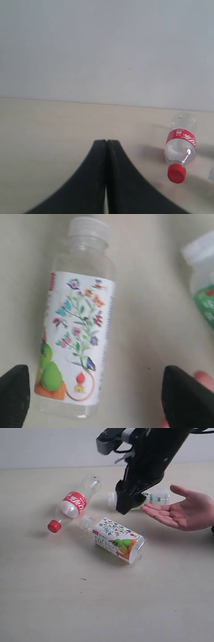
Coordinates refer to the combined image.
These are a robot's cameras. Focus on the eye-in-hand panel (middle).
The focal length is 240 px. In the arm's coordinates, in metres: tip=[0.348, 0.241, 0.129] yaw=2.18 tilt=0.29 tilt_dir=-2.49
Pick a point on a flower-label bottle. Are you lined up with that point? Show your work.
Flower-label bottle: pixel (76, 340)
Going straight down, the gripper lands at: (94, 346)
Error right in the picture ≈ -0.016 m
Error up in the picture ≈ 0.005 m
Picture right, in the arm's axes = (cos(yaw), sin(yaw)) = (cos(2.18), sin(2.18)) = (-0.572, 0.820)
Picture up, in the arm's axes = (-sin(yaw), cos(yaw)) = (-0.820, -0.572)
Move = error right × picture right + error up × picture up = -0.016 × (-0.572, 0.820) + 0.005 × (-0.820, -0.572) = (0.005, -0.016) m
Goal = tip + move = (0.348, 0.241) + (0.005, -0.016) = (0.353, 0.225) m
Length of the move = √(0.005² + (-0.016)²) = 0.017 m
Lined up (within 0.02 m)? 0.017 < 0.02, so yes
